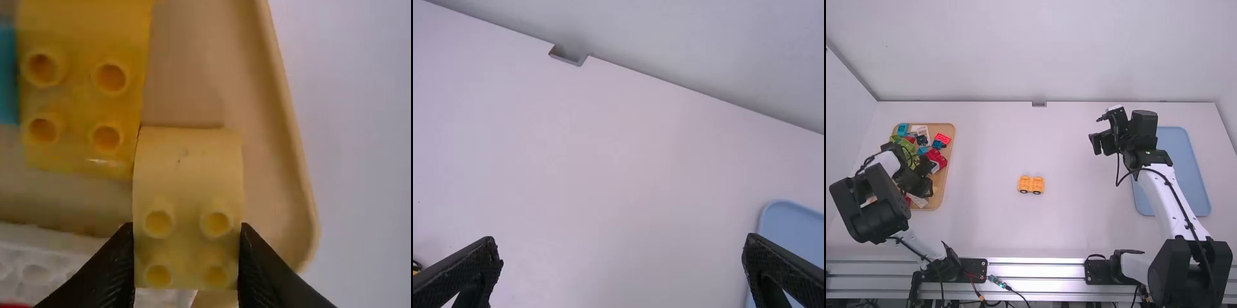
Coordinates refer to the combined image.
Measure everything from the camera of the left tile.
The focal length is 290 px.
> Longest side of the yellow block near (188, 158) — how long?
4.9 cm
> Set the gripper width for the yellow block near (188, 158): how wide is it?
3.2 cm
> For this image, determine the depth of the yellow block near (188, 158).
8.4 cm
